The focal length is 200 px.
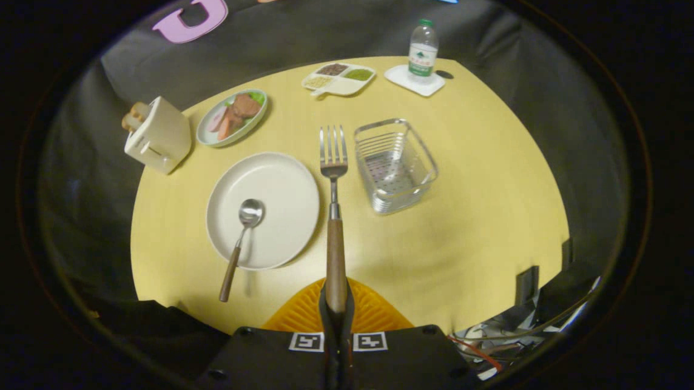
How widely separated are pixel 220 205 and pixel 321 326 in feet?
1.02

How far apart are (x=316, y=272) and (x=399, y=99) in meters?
0.43

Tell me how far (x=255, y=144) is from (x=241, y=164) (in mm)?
79

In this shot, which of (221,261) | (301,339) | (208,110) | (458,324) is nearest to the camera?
(301,339)

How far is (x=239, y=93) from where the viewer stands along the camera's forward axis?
421mm

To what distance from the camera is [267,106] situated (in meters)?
0.42

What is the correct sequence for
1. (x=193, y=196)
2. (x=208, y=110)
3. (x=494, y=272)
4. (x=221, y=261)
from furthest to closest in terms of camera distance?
(x=208, y=110), (x=193, y=196), (x=221, y=261), (x=494, y=272)

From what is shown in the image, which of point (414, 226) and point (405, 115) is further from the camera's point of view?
point (405, 115)

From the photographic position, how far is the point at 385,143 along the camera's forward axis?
0.935ft

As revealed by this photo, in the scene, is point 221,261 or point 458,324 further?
point 221,261

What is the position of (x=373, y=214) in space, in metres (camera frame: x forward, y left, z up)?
(0.285, -0.038, -0.032)

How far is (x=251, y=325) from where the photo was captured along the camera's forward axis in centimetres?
22.0

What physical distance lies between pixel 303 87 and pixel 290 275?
472mm

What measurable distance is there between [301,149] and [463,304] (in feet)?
1.32

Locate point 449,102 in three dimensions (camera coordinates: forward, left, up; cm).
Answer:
(38.2, -24.8, 25.5)

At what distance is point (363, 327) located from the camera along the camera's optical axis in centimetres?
7.7

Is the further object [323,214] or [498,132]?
[498,132]

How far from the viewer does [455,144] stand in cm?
33.0

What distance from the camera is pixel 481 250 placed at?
246 millimetres

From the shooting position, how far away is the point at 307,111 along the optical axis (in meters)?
0.39

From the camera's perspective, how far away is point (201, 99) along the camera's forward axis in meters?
0.56

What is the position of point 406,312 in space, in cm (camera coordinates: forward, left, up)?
(22.1, -8.5, -18.6)

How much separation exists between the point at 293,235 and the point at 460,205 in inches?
10.32
